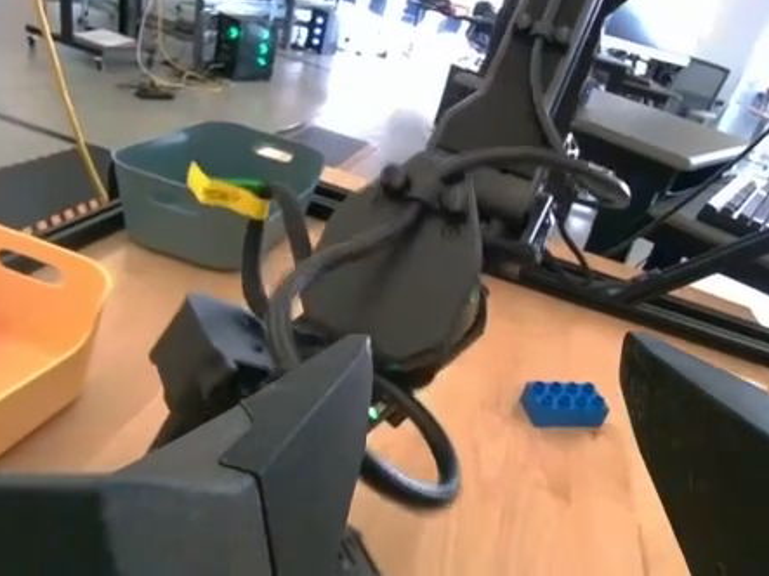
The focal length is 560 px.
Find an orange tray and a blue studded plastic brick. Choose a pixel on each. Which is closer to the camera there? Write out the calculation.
Orange tray: at (6, 295), depth ≈ 35.0 cm
Blue studded plastic brick: at (561, 403), depth ≈ 44.0 cm
Comparison: 35.0 < 44.0
Answer: orange tray
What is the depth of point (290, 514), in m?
0.070
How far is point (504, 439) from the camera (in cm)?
41.5
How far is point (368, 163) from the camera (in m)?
3.395
